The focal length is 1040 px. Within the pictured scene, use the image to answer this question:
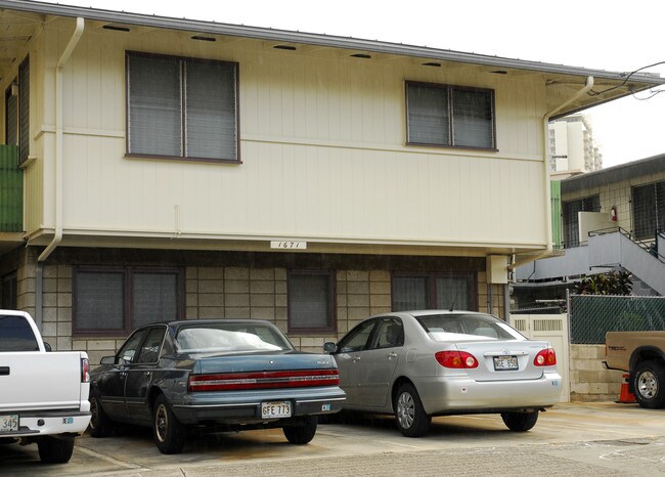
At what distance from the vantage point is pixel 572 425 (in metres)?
13.9

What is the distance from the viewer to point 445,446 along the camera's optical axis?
1134 cm

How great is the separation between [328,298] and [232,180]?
2.96 metres

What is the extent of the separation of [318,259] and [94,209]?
4181mm

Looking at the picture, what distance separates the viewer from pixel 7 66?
55.3ft

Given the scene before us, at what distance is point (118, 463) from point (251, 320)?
2.51 m

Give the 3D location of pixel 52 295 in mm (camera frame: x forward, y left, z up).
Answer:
(15273, 4123, -837)

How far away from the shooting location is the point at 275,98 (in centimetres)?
1608

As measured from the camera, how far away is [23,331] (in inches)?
440

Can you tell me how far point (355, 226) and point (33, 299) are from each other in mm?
4988

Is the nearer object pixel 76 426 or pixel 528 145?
pixel 76 426

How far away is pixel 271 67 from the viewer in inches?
634

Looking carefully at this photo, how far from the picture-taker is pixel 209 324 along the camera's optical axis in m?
12.0

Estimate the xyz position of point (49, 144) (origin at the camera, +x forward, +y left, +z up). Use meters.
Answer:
(14.36, 3.92, 1.30)

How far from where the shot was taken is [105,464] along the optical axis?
10562 millimetres

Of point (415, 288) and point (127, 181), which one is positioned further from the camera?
point (415, 288)

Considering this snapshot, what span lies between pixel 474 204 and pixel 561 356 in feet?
11.8

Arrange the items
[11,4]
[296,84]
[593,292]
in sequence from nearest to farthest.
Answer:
[11,4]
[296,84]
[593,292]

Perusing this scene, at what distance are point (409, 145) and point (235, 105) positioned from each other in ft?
9.83

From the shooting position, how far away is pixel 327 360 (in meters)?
11.4

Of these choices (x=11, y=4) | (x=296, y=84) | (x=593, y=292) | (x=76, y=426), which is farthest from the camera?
(x=593, y=292)

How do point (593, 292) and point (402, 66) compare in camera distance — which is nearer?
point (402, 66)

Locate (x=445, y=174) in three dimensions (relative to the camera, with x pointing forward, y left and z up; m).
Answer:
(17.11, -1.87, 1.06)
